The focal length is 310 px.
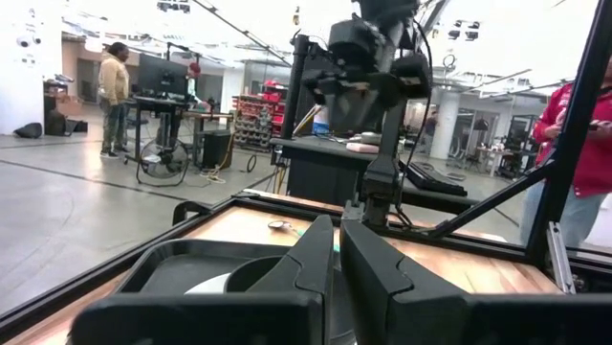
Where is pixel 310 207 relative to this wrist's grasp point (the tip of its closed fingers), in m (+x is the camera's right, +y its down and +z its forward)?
(-0.006, 0.064, 0.704)

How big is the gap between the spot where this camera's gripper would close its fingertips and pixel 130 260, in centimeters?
47.7

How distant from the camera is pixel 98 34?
15.368 ft

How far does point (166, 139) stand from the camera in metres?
3.69

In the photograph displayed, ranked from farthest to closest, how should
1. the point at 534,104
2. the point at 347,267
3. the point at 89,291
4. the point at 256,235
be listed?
the point at 534,104 > the point at 256,235 > the point at 89,291 > the point at 347,267

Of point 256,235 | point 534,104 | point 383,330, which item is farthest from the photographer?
point 534,104

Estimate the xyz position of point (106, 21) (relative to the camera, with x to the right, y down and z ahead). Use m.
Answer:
(-3.077, -2.339, 4.657)

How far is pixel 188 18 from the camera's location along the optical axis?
14.775 ft

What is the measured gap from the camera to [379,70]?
16.64 inches

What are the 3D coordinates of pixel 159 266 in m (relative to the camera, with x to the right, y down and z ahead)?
(-0.232, 0.142, 0.478)

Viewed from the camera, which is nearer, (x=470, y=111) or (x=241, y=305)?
(x=241, y=305)

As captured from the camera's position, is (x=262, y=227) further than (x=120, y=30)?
No

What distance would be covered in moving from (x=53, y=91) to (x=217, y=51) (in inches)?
89.95

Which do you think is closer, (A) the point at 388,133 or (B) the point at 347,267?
(B) the point at 347,267

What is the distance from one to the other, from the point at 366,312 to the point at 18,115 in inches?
211.99

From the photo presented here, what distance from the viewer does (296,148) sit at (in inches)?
42.96

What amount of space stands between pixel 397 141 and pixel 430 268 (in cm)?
28.6

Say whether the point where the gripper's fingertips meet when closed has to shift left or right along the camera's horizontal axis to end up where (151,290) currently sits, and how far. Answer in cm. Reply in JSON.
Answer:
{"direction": "left", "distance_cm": 22.5}

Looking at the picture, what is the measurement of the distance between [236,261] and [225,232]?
121mm

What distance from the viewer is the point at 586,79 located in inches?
23.76

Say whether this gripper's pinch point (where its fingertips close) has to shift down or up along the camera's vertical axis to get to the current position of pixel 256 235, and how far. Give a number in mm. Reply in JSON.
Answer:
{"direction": "down", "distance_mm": 105}

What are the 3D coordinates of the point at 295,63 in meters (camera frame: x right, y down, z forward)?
(-0.048, -0.393, 1.088)

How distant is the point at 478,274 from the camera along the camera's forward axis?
59.5 cm

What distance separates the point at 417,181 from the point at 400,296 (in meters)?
0.95

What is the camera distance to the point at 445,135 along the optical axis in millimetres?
4111

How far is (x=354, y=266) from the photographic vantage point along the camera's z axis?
81 millimetres

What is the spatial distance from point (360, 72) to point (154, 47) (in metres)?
5.25
